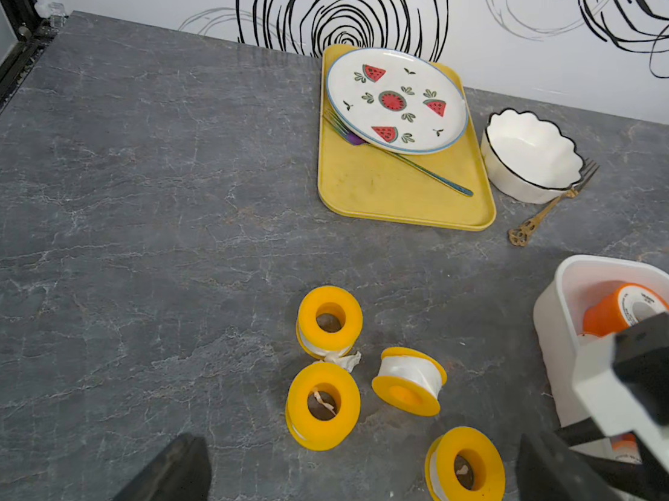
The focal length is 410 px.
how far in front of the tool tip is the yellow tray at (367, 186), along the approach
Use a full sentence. The yellow tray lies ahead of the gripper tips, along the gripper axis, by 15.3 inches.
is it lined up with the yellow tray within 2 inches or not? no
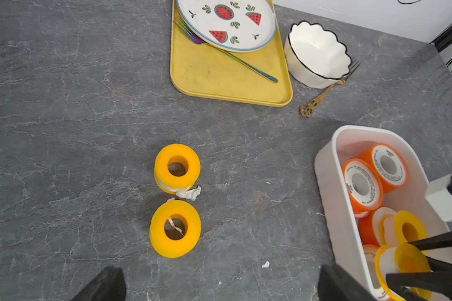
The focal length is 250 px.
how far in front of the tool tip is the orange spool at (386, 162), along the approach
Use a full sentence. The orange spool at (386, 162) lies ahead of the gripper tips, along the gripper axis, by 10.7 inches.
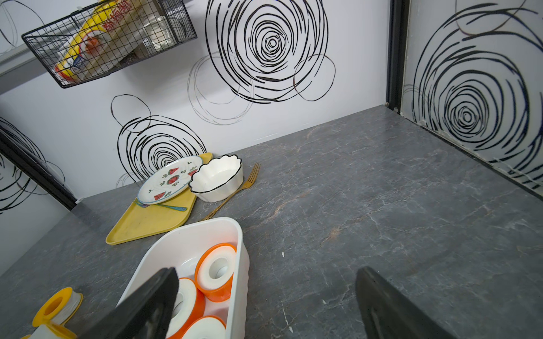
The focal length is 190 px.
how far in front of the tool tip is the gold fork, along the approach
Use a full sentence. The gold fork lies ahead of the gripper tips, along the gripper axis, by 13.6 inches.
